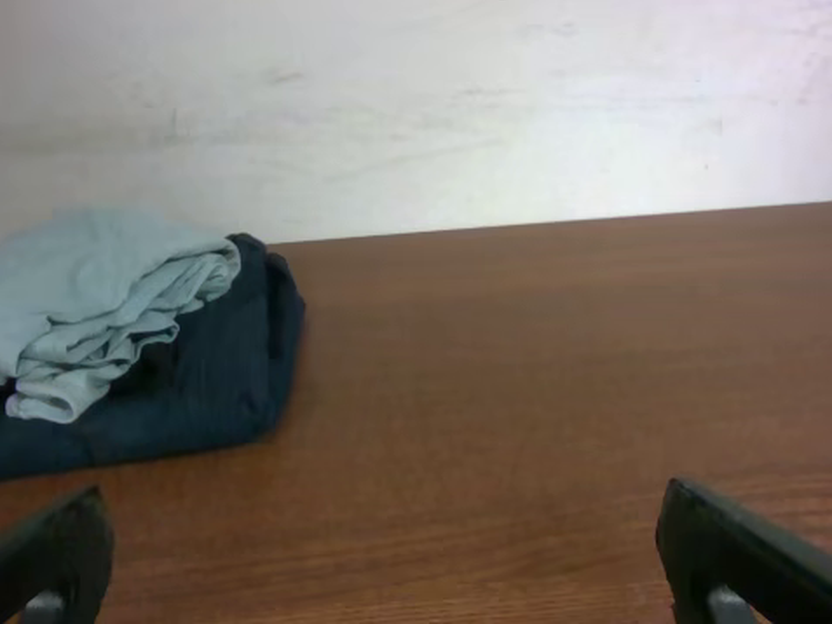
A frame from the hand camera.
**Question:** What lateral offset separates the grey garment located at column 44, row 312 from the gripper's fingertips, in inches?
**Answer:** 7.8 left

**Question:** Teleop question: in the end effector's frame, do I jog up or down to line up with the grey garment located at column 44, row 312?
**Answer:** down

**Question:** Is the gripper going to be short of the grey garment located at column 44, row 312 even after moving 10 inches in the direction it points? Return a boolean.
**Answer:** false

